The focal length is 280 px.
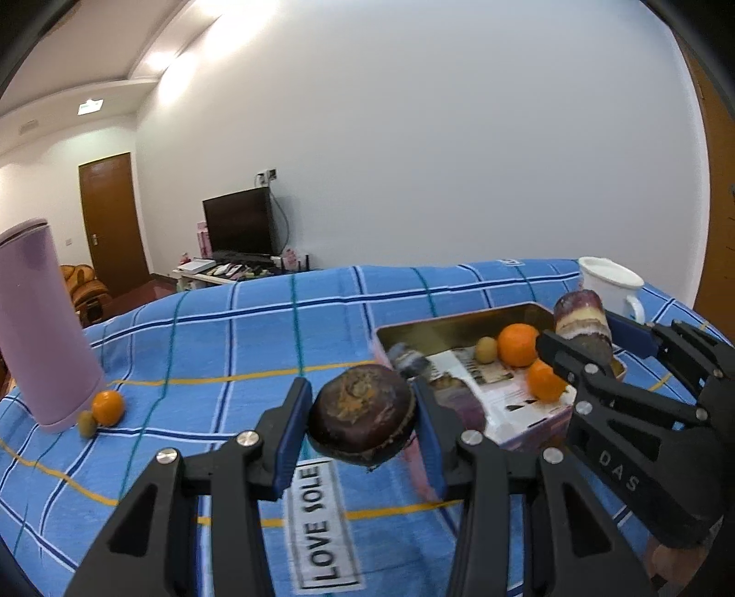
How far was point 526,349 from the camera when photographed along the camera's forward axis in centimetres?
23.6

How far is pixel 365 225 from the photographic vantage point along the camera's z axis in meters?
1.419

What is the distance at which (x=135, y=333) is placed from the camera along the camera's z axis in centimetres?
28.3

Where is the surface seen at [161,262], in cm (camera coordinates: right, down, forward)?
(-271.1, -71.1, 310.5)

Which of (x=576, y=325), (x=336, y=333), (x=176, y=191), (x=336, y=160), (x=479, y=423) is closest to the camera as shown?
(x=576, y=325)

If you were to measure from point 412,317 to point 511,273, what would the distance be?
16.5 cm

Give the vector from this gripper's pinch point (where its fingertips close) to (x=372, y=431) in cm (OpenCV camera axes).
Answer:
(0.5, 0.6, -3.8)

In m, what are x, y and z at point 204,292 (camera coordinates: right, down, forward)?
(-0.202, -0.028, 0.325)

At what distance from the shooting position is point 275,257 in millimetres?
1575

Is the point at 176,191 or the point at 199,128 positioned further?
the point at 176,191

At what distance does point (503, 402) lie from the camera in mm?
212

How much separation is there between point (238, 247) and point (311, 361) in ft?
5.957

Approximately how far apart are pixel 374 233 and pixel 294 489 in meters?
1.373

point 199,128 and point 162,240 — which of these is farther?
point 162,240

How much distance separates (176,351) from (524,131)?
131.6 cm

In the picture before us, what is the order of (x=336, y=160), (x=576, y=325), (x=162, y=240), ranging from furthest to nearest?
1. (x=162, y=240)
2. (x=336, y=160)
3. (x=576, y=325)

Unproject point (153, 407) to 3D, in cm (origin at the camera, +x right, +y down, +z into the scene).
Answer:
(-20.5, 9.3, 21.3)

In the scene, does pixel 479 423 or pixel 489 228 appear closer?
pixel 479 423

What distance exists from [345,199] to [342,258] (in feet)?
1.108

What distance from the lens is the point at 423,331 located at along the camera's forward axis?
26.5 centimetres

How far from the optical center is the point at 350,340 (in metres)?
0.301

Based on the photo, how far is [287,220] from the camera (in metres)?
1.671

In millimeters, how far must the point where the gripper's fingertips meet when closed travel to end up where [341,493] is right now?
83

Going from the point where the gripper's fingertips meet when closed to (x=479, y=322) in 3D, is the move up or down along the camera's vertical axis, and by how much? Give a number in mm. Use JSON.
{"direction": "up", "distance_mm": 26}

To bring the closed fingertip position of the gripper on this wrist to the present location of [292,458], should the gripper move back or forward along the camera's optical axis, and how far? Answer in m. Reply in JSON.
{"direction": "back", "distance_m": 0.048}

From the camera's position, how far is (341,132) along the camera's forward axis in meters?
1.251

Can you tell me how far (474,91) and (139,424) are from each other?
1432mm
